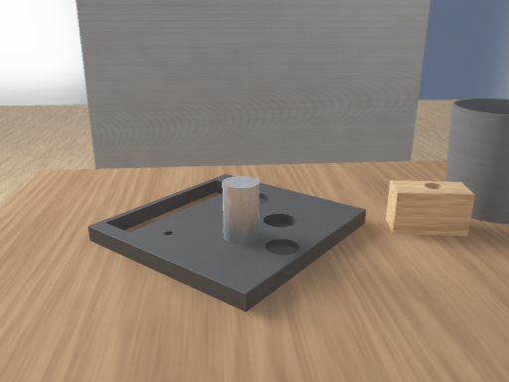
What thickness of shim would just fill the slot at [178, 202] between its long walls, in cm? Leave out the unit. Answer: 3
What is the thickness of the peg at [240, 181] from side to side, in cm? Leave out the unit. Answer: 3
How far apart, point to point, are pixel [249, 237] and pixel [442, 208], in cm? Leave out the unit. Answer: 17
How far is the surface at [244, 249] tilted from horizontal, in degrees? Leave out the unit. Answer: 1
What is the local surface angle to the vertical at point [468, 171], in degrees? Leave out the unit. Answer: 4
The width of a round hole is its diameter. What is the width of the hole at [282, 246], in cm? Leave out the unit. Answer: 3
